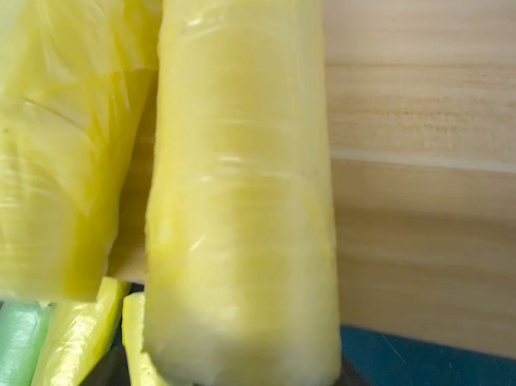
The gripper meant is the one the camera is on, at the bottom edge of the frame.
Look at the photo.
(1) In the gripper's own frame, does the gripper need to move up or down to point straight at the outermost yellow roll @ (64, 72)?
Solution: up
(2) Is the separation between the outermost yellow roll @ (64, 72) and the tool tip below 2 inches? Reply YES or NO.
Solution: NO
